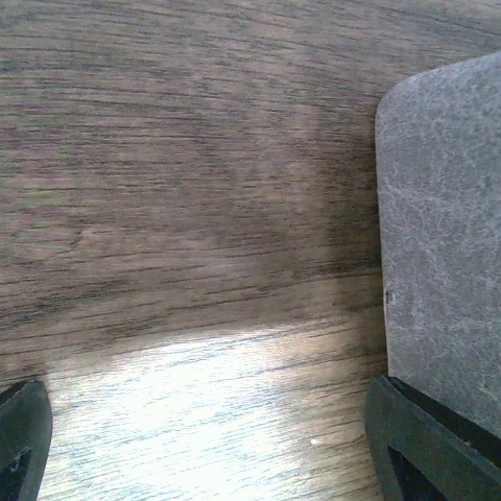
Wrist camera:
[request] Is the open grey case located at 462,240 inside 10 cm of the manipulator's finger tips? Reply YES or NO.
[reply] YES
